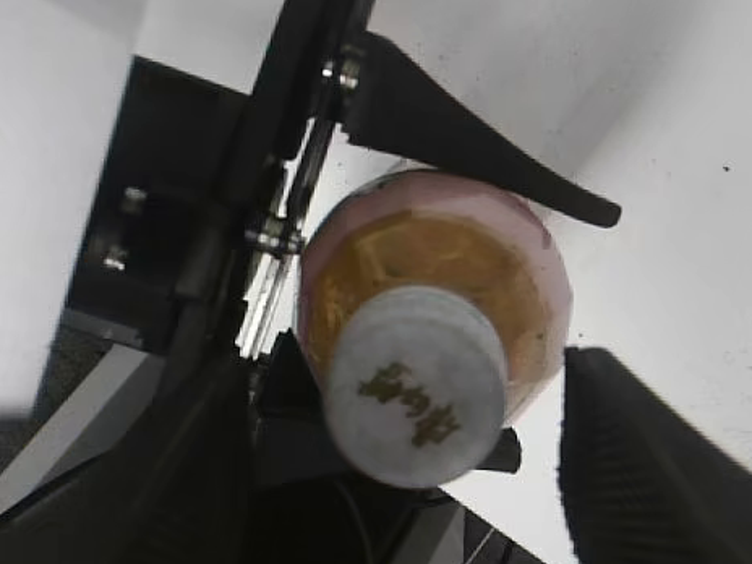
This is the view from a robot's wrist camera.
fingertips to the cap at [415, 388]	5 millimetres
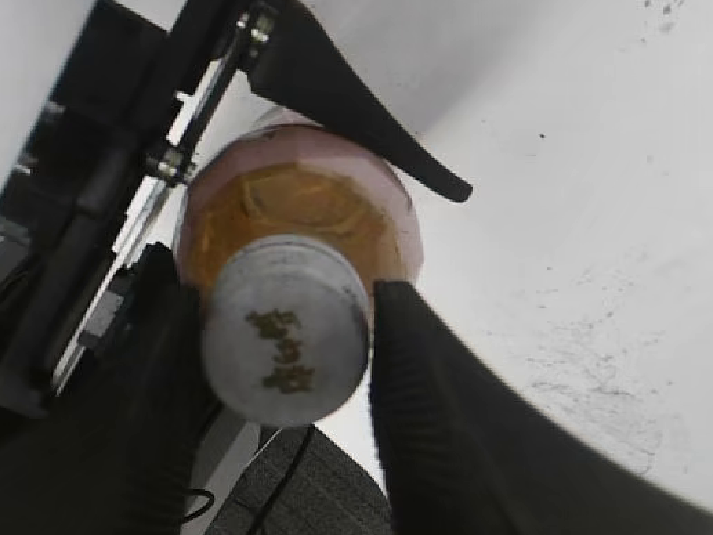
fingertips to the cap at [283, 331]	11 millimetres
